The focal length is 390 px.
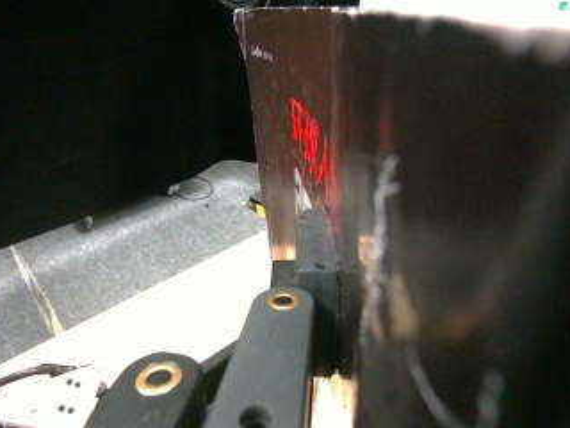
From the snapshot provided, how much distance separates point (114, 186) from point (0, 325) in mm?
590

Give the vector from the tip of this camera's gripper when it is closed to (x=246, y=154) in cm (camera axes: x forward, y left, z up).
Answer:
(177.5, 19.6, 29.6)

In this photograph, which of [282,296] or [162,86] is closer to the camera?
[282,296]

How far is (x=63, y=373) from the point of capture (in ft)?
1.038

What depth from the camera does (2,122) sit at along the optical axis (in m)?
1.176

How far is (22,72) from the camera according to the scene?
1150mm

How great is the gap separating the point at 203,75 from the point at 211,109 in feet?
0.491

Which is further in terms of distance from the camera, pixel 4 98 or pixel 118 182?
pixel 118 182

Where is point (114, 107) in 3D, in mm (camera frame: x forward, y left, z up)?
(1379, 596, 373)

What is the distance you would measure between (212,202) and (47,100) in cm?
79.5

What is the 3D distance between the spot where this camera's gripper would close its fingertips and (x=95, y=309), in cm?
138.9

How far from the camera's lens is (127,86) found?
1.368 m

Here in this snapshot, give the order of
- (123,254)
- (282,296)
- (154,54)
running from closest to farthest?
(282,296)
(154,54)
(123,254)

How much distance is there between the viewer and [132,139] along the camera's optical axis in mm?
1489

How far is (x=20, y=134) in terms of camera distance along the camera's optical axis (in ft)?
4.014

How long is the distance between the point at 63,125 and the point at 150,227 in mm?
539

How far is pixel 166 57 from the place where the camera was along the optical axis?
4.615 ft

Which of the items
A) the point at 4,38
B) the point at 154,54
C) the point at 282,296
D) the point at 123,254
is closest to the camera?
the point at 282,296

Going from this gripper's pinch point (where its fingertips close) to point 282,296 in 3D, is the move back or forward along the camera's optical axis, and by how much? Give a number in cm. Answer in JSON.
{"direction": "back", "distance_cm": 3.5}

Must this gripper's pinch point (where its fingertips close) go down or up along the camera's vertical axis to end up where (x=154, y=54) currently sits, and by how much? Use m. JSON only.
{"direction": "up", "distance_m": 0.568}

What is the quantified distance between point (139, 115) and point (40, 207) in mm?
475

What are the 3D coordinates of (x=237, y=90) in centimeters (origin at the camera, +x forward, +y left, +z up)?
(166.0, 20.0, 52.9)

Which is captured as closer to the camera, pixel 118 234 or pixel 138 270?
pixel 138 270

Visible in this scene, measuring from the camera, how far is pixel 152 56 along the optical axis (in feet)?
4.508

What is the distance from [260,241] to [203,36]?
110.1 centimetres

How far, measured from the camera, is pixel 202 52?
58.30 inches

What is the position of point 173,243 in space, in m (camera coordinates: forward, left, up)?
(1.588, 0.449, -0.119)
